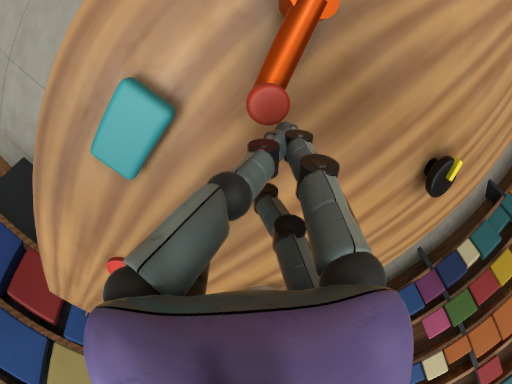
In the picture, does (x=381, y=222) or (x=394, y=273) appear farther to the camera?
(x=394, y=273)

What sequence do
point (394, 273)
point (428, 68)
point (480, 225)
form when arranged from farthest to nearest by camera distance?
point (394, 273)
point (480, 225)
point (428, 68)

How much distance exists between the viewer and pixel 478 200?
171.6cm

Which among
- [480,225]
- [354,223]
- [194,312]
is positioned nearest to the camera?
[194,312]

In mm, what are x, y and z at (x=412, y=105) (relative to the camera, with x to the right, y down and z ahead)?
(181, -100, 173)

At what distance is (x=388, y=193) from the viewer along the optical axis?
253 mm

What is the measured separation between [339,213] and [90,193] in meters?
0.281

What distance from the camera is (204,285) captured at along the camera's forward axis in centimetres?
8.4

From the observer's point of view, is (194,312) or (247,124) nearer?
(194,312)

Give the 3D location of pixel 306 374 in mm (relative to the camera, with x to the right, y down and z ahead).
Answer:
(7, 26, 21)

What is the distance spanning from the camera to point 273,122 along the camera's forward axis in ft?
0.408

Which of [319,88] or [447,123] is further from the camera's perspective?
[447,123]

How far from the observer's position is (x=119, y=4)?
92mm

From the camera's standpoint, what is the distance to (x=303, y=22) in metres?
0.094

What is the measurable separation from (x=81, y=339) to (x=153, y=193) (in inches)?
42.83

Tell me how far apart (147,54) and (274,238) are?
17.5 centimetres

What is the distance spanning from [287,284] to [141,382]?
74mm

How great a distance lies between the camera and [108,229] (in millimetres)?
245

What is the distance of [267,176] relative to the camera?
8.9cm

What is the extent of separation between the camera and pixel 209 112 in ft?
0.556

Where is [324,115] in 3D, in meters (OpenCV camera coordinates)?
(0.066, -0.074, 0.180)

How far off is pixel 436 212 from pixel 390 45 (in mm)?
350

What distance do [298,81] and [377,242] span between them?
318 mm
